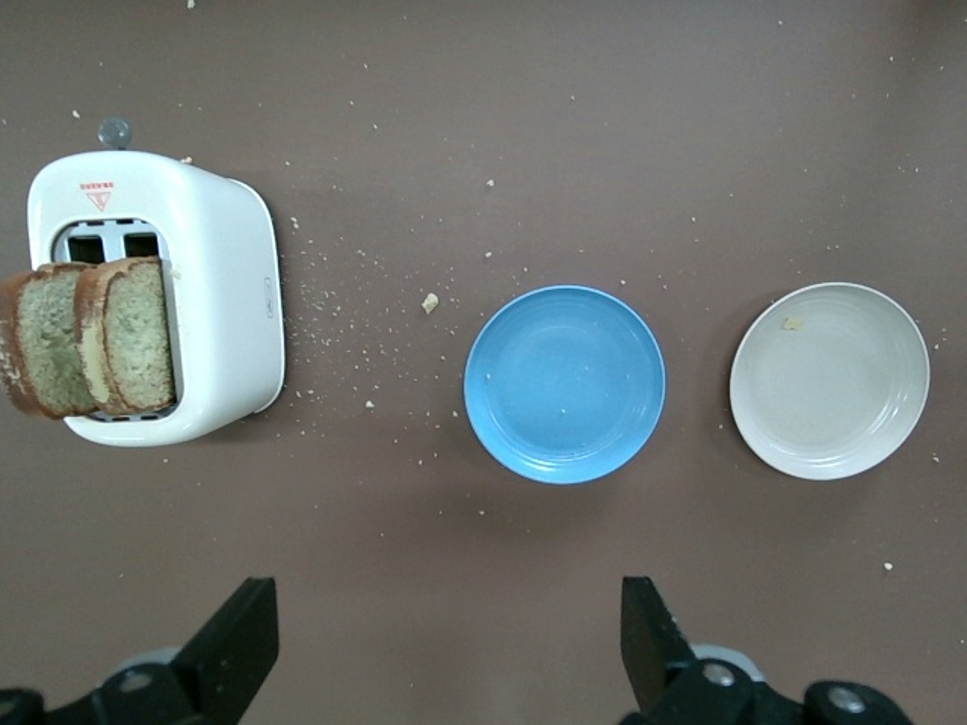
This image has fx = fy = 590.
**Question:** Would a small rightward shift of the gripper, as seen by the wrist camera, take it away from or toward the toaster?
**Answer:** Away from.

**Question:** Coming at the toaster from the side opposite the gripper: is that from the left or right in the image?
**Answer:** Left.

